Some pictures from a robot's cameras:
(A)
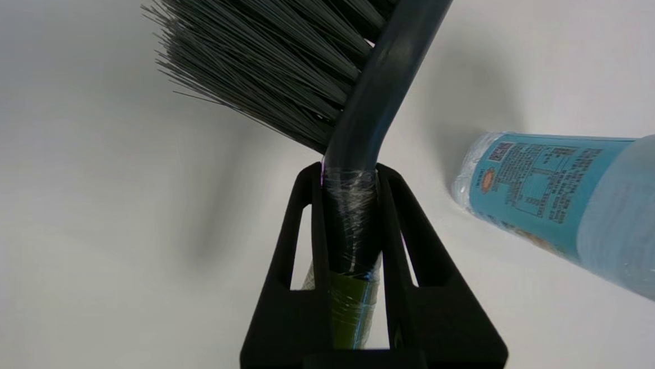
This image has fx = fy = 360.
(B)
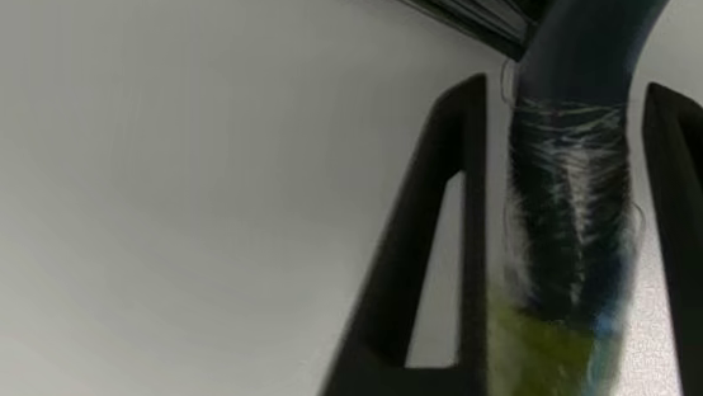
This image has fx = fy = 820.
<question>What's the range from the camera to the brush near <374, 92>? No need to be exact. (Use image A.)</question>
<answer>111 mm</answer>
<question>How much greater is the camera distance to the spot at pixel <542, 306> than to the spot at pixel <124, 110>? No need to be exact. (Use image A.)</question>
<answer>59 mm</answer>
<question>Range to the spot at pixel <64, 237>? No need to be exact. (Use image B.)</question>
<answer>162 mm</answer>
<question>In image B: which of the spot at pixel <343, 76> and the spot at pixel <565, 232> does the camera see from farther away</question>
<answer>the spot at pixel <343, 76></answer>
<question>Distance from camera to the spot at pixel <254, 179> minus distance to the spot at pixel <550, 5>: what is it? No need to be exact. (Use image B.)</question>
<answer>43 mm</answer>
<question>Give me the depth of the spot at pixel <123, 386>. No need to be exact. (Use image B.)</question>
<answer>166 mm</answer>
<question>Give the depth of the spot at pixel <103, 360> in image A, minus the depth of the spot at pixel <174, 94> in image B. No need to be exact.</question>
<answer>74 mm</answer>
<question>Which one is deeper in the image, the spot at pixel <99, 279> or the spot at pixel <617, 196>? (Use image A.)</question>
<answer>the spot at pixel <99, 279></answer>
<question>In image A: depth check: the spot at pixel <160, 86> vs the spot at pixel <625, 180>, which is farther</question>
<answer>the spot at pixel <160, 86></answer>
